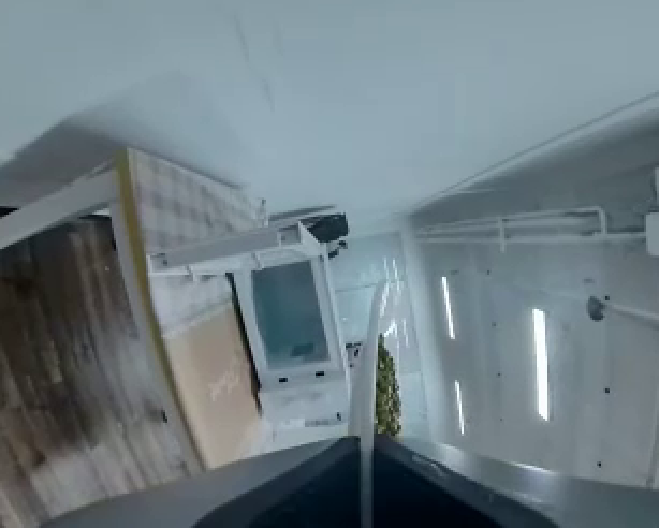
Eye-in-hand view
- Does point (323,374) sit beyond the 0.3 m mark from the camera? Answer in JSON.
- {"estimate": true}
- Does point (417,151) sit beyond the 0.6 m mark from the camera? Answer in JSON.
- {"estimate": true}
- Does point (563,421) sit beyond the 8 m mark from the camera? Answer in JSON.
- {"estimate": false}
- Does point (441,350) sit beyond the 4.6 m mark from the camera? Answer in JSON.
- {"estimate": true}
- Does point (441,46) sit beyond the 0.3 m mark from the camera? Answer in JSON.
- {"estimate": true}
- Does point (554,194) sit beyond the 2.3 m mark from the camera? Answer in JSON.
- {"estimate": true}
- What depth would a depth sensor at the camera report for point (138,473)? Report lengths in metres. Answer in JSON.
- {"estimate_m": 1.16}
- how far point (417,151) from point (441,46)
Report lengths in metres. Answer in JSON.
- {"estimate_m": 0.83}
